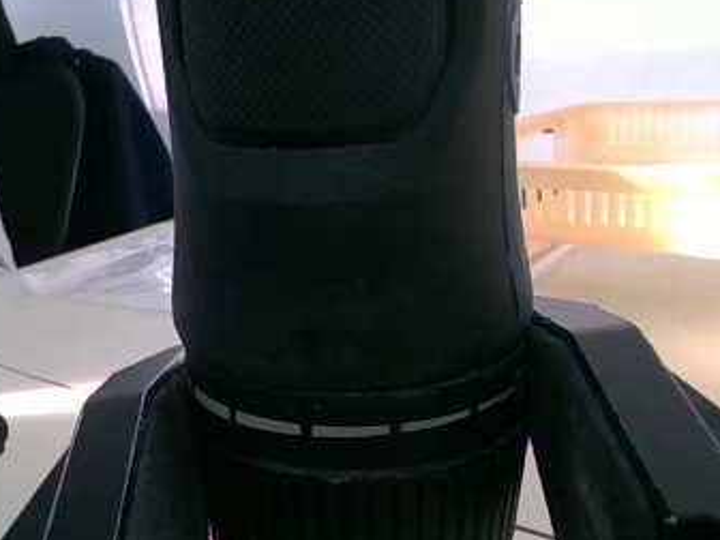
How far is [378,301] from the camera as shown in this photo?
75mm

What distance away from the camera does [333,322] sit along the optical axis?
0.247ft

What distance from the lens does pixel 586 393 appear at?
0.240 feet

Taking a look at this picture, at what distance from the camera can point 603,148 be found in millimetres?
673

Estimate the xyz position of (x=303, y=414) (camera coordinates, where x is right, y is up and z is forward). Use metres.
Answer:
(-0.005, -0.014, 0.078)

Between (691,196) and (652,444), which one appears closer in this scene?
(652,444)

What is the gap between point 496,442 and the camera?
0.274ft

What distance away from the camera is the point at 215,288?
0.079 metres

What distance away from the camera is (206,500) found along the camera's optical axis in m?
0.091

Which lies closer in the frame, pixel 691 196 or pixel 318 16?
pixel 318 16

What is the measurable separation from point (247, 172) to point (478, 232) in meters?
0.022

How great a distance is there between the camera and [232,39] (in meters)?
0.071

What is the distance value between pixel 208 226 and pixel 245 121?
0.011 metres

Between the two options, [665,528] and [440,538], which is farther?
[440,538]

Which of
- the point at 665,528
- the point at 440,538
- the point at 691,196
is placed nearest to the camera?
the point at 665,528

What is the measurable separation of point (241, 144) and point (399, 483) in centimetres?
3.5

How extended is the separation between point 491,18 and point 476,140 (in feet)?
0.033

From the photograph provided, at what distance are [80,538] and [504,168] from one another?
0.161 feet

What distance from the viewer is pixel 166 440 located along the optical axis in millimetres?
79

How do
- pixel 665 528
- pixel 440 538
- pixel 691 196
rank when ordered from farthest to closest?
pixel 691 196 > pixel 440 538 > pixel 665 528

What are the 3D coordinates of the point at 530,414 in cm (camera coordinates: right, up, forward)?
(1.8, -1.5, 8.9)

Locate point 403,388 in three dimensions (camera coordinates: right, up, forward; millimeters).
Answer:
(4, -11, 77)
